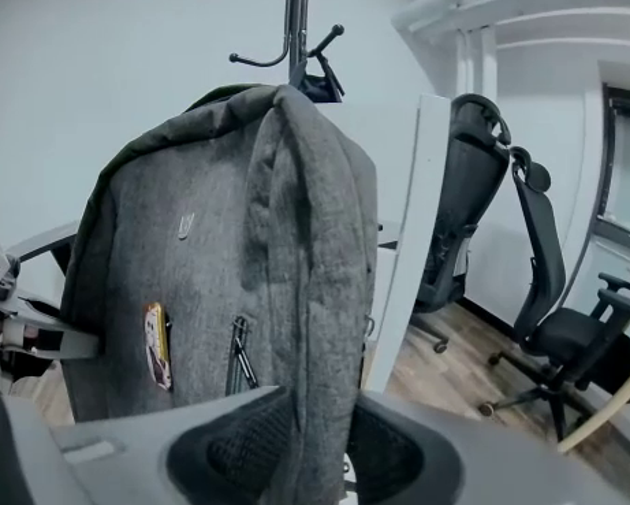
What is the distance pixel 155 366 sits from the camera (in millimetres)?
125

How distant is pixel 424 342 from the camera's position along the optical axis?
102.3 cm

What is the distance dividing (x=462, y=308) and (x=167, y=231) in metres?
1.773

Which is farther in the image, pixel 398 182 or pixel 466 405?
pixel 466 405

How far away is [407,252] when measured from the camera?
0.172 m

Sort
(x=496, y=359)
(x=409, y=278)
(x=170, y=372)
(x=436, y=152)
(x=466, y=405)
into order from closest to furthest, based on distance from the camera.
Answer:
(x=170, y=372), (x=436, y=152), (x=409, y=278), (x=466, y=405), (x=496, y=359)

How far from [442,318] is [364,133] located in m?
1.455

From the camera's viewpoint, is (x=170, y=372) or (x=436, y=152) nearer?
(x=170, y=372)

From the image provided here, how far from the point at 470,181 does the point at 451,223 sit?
17.6 centimetres

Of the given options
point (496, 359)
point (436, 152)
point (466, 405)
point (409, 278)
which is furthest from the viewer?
point (496, 359)

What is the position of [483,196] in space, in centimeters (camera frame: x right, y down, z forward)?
(68.5, -25.5, 71.3)

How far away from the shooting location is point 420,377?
81.0 centimetres

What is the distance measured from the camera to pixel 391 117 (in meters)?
0.158

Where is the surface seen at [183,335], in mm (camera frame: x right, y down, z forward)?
(-99, 59, 131)

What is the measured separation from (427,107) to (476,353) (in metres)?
1.330

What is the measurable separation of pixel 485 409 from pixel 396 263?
1.013 metres

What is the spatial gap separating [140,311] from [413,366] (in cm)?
110.1

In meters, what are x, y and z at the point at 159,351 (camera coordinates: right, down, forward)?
(-0.122, 0.072, 0.127)

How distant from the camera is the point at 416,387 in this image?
2.480 ft

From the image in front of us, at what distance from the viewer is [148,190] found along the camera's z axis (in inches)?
6.88

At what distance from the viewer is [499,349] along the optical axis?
918 millimetres

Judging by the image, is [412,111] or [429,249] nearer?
[412,111]

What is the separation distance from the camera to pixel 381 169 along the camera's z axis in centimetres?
16.8
